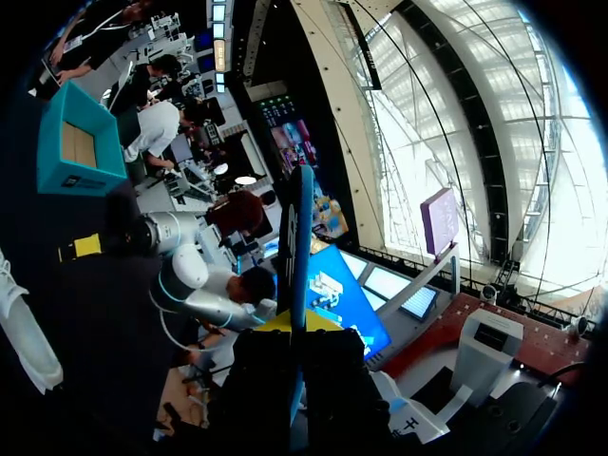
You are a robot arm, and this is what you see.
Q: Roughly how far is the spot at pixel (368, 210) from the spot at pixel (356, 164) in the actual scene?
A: 5.2 feet
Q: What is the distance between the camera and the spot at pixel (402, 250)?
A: 18.0 feet
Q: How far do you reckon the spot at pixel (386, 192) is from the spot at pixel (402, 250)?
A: 6.0 feet
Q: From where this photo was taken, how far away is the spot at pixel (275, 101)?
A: 20.5 feet
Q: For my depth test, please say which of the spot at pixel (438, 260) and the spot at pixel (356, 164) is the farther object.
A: the spot at pixel (356, 164)
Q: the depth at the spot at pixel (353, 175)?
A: 20.1 feet
